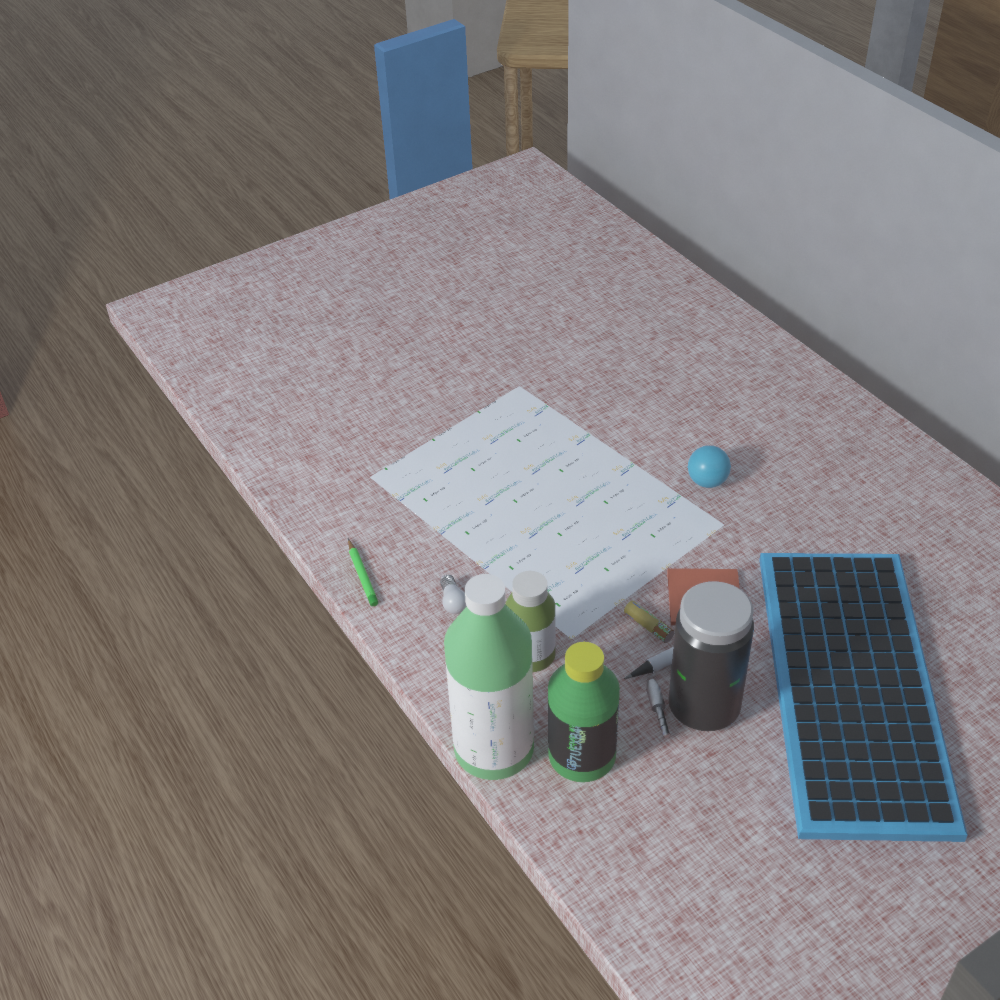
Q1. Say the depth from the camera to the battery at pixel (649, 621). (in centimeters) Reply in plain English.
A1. Its depth is about 120 centimetres.

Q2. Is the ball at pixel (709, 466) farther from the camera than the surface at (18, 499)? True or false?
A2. False

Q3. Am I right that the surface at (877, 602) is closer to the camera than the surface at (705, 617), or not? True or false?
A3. False

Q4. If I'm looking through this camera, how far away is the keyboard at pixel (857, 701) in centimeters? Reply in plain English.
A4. Maybe 112 centimetres.

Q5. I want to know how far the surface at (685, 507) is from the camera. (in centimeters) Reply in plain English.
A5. Around 132 centimetres.

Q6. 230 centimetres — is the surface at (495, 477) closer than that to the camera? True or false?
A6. True

